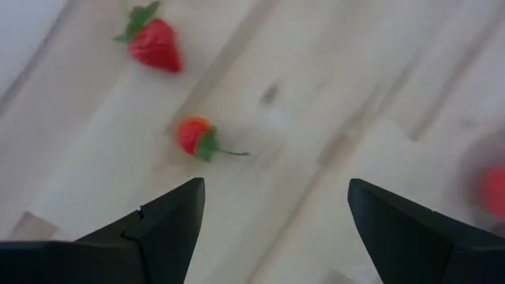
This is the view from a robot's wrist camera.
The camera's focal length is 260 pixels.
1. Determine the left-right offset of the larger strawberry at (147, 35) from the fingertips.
left by 7.3 centimetres
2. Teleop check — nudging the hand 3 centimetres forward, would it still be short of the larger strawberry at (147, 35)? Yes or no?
yes
